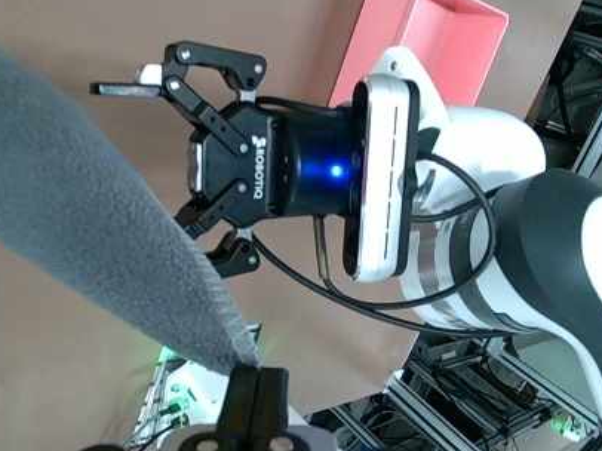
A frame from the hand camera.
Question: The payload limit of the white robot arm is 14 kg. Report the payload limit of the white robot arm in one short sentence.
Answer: The white robot arm has a payload limit of 14 kg.

Question: What depth would a depth sensor at the camera report for the grey cloth at (9, 147)? Measure in metres.
Answer: 0.154 m

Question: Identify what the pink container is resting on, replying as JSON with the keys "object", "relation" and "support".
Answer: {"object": "pink container", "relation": "on", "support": "brown table"}

Question: Depth estimate for pixel (537, 199), please. Measure in metres.
Answer: 0.359 m

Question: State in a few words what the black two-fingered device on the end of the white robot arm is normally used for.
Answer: Gripping and holding objects

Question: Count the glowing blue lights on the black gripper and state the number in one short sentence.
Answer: There is one glowing blue light on the gripper.

